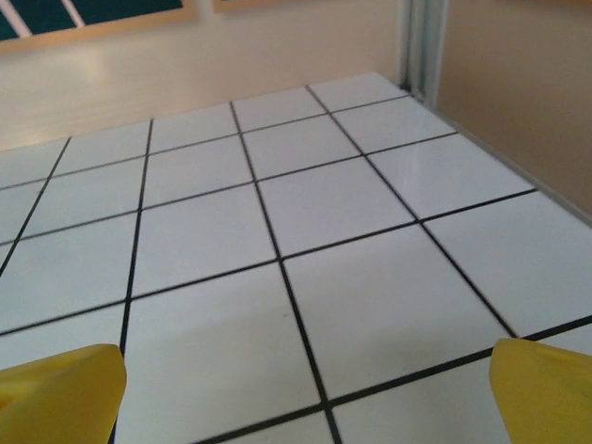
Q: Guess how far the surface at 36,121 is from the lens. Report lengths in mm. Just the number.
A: 437
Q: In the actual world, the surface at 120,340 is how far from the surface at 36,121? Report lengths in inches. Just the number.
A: 14.1
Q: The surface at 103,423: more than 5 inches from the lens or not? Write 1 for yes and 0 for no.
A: 0
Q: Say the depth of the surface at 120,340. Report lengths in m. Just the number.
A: 0.213
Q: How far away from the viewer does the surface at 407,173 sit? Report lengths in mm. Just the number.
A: 308
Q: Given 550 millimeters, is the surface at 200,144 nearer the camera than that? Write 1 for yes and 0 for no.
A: 1
